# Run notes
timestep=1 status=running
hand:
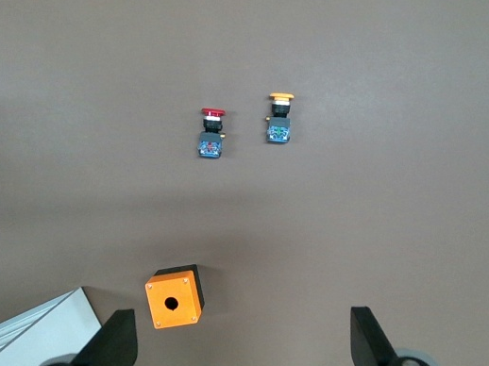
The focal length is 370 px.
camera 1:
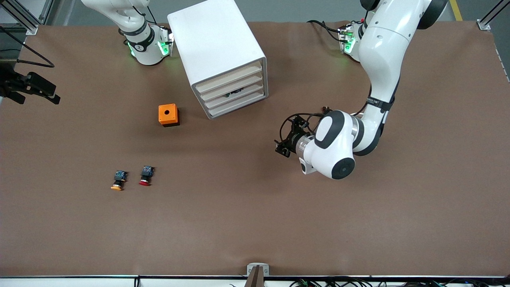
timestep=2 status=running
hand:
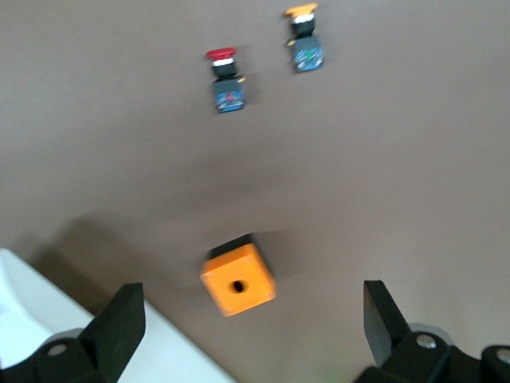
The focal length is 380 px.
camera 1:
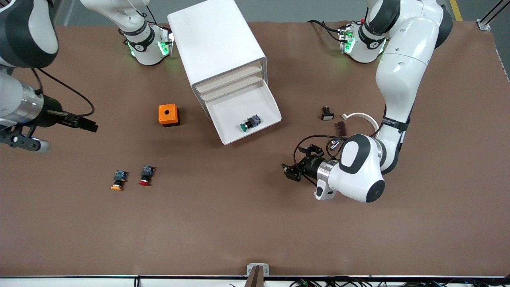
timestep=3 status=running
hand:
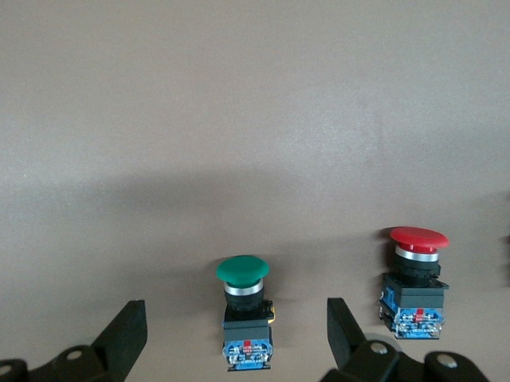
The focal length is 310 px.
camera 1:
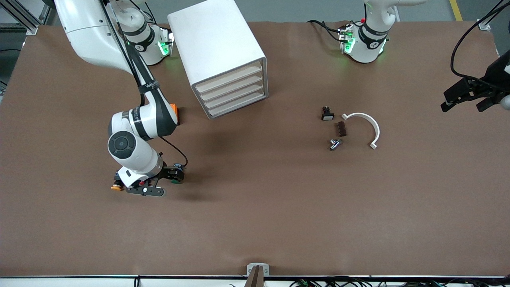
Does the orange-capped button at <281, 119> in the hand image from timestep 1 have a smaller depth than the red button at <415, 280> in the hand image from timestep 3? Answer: No
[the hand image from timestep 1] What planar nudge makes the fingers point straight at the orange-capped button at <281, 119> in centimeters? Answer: right 3.7, up 10.9
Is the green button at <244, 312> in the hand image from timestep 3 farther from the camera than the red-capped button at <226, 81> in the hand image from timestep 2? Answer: No
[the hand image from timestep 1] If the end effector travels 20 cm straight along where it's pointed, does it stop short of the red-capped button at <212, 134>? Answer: Yes
